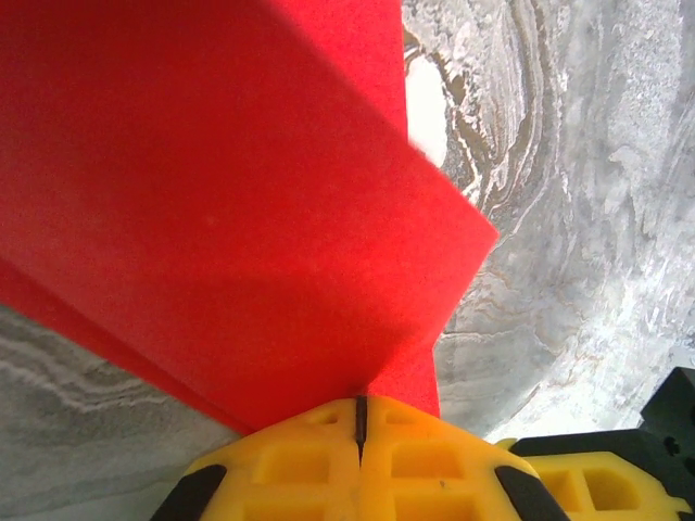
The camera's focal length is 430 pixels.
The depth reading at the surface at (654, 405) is 0.138 m.
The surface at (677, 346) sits 0.539 m from the camera.
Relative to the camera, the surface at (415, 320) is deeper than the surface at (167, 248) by 0.039 m.
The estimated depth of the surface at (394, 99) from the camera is 0.070 m.
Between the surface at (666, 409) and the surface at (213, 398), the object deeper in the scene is the surface at (666, 409).
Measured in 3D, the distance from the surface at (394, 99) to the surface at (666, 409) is 0.133 m.
